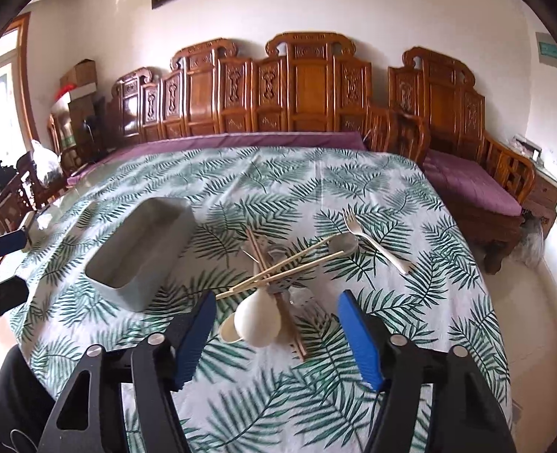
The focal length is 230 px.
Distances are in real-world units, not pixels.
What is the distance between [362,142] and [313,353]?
108.3 cm

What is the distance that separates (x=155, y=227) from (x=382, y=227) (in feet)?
1.392

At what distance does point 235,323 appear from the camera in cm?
22.2

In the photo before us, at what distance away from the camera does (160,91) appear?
130.0cm

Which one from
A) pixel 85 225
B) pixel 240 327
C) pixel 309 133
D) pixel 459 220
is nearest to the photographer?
pixel 240 327

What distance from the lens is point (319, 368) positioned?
20.1 centimetres

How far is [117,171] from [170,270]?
0.690 metres

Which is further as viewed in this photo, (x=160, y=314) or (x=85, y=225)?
(x=85, y=225)

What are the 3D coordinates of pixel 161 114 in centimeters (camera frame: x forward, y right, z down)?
(136.9, -85.3, -83.6)

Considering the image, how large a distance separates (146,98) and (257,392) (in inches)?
75.69

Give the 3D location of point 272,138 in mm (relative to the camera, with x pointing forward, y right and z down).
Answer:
(1131, -31, -458)

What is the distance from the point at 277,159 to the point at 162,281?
1.496ft

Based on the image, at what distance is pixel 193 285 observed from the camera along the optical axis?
29.6cm

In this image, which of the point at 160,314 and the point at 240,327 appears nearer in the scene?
the point at 240,327

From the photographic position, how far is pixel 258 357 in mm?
216

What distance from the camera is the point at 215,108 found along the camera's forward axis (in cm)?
128.6

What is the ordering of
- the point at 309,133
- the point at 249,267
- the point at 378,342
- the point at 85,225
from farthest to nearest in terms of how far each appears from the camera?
the point at 309,133 → the point at 85,225 → the point at 249,267 → the point at 378,342

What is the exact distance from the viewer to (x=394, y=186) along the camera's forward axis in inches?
19.41

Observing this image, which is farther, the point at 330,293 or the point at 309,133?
the point at 309,133

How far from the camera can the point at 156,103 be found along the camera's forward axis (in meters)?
1.344

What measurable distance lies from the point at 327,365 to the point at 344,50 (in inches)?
55.77

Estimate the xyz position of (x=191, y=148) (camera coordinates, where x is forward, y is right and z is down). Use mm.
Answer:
(1140, -478, -433)

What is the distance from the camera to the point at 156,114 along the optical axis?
4.523 ft
